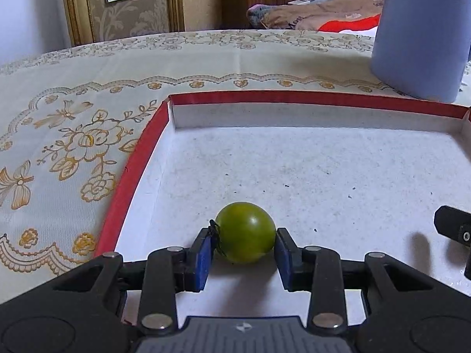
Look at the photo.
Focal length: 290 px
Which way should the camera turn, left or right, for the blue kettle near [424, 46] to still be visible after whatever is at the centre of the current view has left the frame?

right

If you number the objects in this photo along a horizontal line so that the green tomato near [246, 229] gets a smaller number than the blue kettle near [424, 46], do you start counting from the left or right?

left

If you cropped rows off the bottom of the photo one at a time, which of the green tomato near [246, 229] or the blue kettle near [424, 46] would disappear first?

the green tomato

